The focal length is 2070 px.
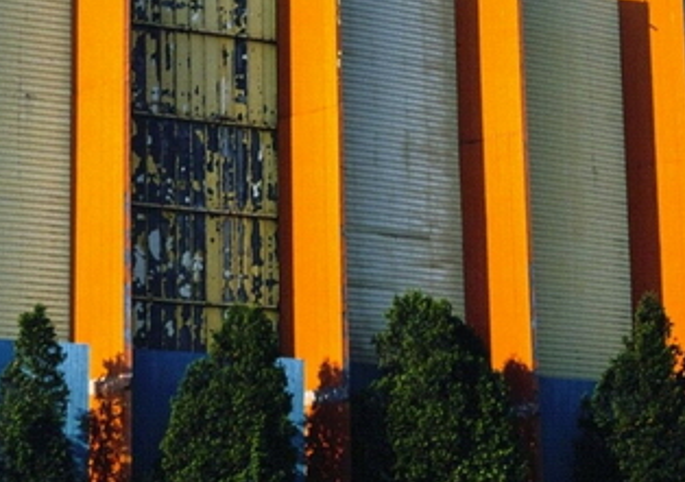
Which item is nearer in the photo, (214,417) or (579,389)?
(214,417)

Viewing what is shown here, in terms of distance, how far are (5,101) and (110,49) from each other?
2493 millimetres

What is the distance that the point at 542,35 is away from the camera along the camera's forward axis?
50612 millimetres

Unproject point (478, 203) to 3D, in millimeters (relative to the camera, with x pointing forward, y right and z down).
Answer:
(48448, 3187, -868)

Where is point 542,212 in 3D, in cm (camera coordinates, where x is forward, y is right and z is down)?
(4945, 476, -68)

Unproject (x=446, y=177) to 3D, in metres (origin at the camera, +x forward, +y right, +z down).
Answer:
(48.40, 2.42, -1.48)

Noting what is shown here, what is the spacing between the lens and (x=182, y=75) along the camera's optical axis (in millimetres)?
45817

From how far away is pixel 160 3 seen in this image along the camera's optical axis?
4592cm

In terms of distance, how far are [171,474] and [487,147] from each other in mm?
11978

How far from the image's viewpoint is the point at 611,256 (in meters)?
50.7

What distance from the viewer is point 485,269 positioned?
48024mm

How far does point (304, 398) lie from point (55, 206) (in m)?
6.72

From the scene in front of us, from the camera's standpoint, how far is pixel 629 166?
51995mm

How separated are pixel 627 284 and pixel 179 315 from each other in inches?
477

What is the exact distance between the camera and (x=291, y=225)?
46016mm

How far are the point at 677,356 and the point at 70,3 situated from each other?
16300mm

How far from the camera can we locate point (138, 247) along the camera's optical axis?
44.3 meters

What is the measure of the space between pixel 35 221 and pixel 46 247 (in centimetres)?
60

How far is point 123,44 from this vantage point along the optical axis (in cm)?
4329
